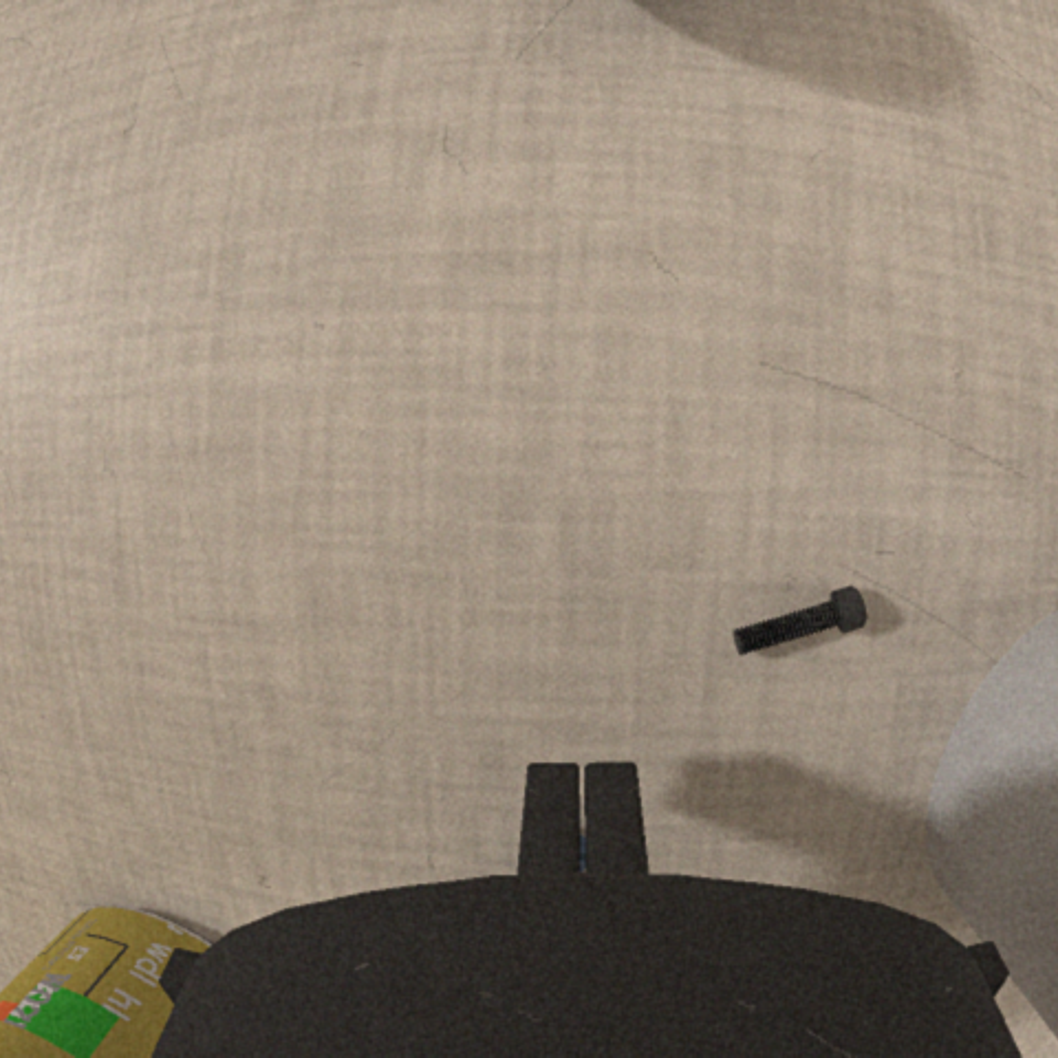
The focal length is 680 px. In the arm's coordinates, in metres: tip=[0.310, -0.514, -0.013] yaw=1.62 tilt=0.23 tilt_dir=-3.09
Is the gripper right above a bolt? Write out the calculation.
Bolt: pixel (805, 620)
Where the gripper would land: (581, 745)
Offset right in the image: about 0.038 m
Offset up in the image: about 0.023 m
Image right, in the arm's axes = (cos(yaw), sin(yaw)) = (cos(1.62), sin(1.62)) = (-0.049, 0.999)
Image up, in the arm's axes = (-sin(yaw), cos(yaw)) = (-0.999, -0.049)
Move = offset right * image right + offset up * image up = 0.038 * (-0.049, 0.999) + 0.023 * (-0.999, -0.049) = (-0.025, 0.037) m
New position = tip + move = (0.310, -0.514) + (-0.025, 0.037) = (0.285, -0.477) m
Distance to move = sqrt((-0.025)^2 + 0.037^2) = 0.045 m
Lined up (within 0.02 m)? 0.045 >= 0.02, so no
